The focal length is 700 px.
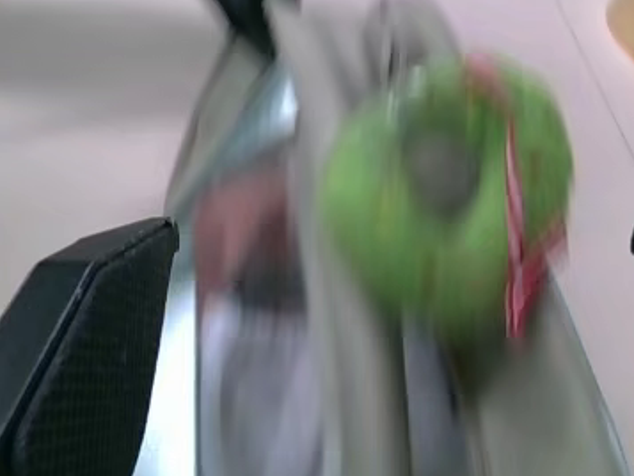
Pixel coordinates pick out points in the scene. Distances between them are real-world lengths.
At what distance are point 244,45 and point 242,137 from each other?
3.0cm

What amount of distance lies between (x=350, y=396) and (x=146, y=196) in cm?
22.3

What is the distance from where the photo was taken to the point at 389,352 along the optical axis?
137mm

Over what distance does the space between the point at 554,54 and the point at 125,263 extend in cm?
45.1

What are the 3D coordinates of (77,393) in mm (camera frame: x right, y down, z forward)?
(-23, 15, 69)

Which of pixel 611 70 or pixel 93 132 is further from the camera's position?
pixel 611 70

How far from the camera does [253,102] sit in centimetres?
21.5

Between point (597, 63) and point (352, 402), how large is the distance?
423 millimetres

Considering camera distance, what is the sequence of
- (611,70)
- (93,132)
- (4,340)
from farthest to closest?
(611,70) > (93,132) > (4,340)

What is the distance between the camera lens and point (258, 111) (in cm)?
21.1

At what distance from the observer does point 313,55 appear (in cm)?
18.3

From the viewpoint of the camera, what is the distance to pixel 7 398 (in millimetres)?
61

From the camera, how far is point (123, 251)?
0.084 meters

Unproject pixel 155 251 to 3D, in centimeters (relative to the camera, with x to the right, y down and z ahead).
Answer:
(-2.1, 0.2, 9.4)

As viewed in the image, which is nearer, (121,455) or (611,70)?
(121,455)

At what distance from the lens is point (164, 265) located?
0.098 metres

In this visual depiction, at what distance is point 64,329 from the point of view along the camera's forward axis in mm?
68

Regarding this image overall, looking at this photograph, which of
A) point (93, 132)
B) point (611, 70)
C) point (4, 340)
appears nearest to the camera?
point (4, 340)

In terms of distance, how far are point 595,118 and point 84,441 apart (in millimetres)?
437

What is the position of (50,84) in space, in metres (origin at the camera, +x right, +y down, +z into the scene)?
(-0.134, -0.078, 0.353)

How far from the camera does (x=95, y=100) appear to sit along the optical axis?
0.353 metres
